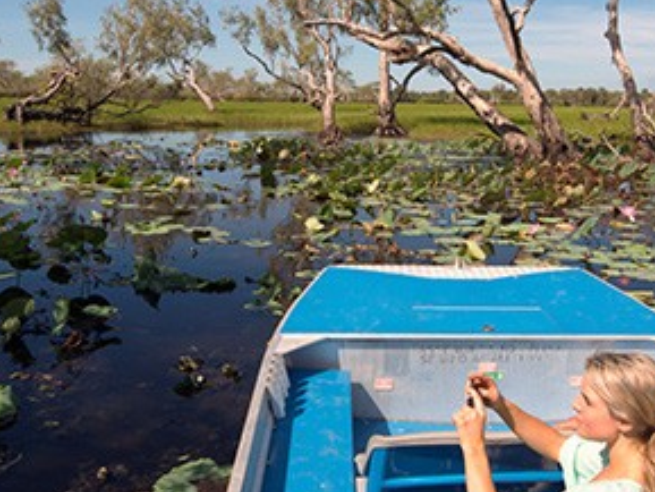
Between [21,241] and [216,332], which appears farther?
[21,241]

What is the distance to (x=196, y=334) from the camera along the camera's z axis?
23.7 ft

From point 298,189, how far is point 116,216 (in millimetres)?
4141

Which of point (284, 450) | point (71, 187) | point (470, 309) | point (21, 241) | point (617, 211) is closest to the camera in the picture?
point (284, 450)

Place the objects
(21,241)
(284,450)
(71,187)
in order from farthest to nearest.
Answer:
(71,187) > (21,241) > (284,450)

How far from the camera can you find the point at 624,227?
12.0 m

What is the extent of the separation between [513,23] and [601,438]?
67.4ft

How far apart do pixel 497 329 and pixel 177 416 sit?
7.80ft

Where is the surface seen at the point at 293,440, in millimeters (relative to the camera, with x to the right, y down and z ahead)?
(-138, 952, 3565)

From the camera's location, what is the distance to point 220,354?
262 inches

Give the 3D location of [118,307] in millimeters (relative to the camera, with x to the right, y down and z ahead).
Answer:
(-2144, 659, 8176)

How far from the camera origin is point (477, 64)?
20502 mm

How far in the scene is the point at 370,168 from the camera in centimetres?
1778

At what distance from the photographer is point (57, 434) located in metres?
5.17

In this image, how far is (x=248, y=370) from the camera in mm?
6222

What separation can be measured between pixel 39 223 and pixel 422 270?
8.51 metres

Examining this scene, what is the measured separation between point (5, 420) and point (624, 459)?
4583mm

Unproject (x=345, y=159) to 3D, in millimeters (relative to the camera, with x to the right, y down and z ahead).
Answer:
(697, -2560, 21532)

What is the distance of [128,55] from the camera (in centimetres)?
5056

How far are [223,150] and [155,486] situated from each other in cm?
2279

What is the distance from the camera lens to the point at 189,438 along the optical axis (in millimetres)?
5028

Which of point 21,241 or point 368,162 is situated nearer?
point 21,241
